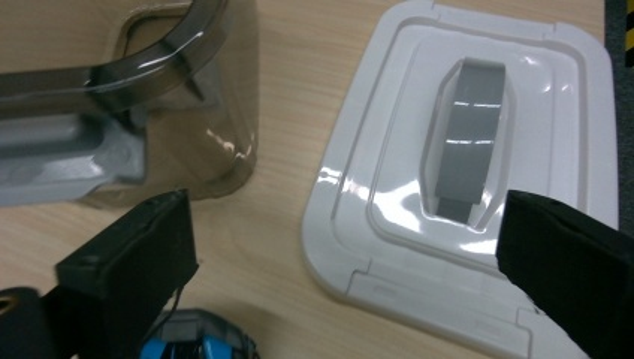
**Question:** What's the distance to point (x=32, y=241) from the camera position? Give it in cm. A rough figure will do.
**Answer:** Around 21 cm.

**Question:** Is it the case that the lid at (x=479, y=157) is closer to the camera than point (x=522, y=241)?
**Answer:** No

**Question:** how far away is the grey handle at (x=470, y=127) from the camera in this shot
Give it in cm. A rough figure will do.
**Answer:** Its depth is about 18 cm.

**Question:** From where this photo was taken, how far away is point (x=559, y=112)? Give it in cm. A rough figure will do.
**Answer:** Estimated at 22 cm.

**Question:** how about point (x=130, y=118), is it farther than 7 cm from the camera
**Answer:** Yes

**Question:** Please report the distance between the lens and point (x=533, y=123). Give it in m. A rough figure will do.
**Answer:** Somewhere near 0.22 m.

